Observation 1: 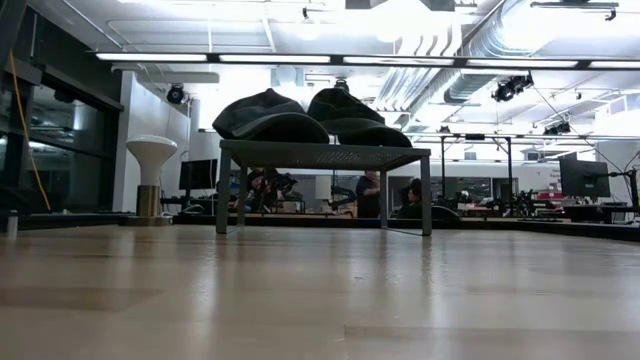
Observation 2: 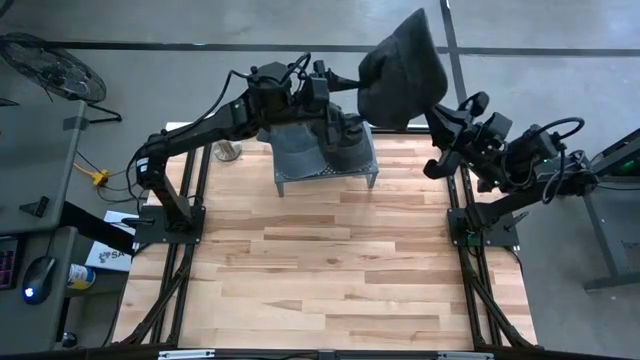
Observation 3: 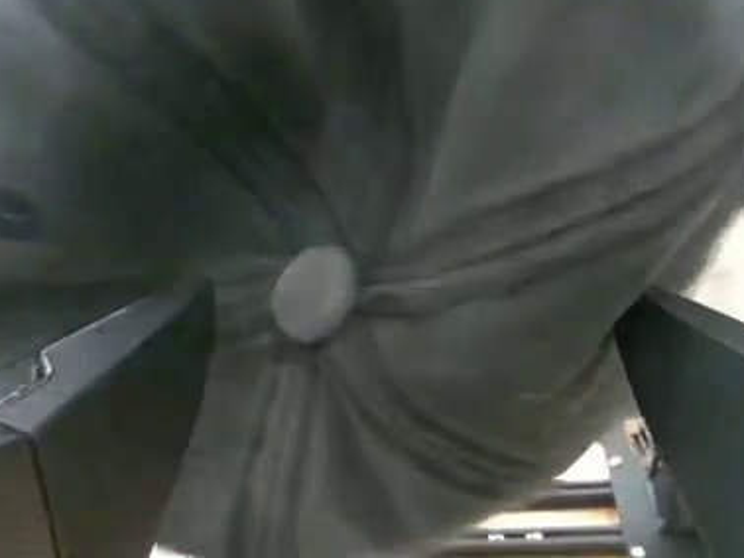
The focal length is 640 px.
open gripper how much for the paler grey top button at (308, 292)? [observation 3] Approx. 14 mm
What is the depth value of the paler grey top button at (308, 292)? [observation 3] Approx. 104 mm
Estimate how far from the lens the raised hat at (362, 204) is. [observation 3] Approx. 104 mm
